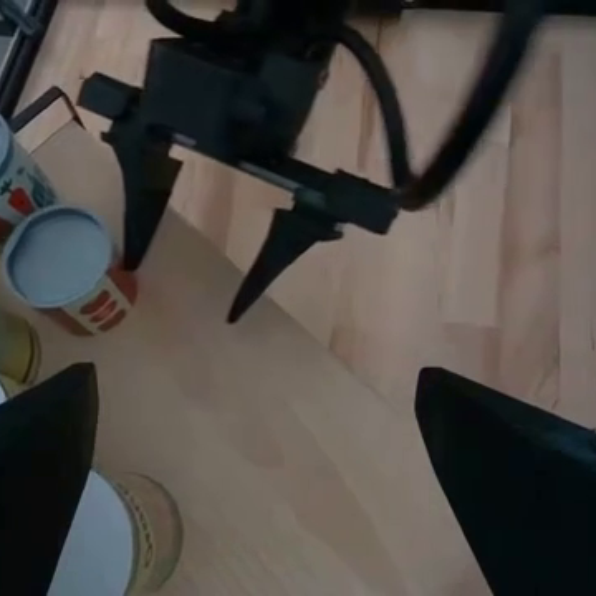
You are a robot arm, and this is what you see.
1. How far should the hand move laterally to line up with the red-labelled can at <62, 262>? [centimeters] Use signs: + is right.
-9.9
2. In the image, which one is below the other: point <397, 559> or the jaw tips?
point <397, 559>
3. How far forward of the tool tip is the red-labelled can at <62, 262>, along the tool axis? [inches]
7.5
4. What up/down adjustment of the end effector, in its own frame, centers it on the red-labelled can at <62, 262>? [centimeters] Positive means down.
2.5
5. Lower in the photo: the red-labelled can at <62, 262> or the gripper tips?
the gripper tips
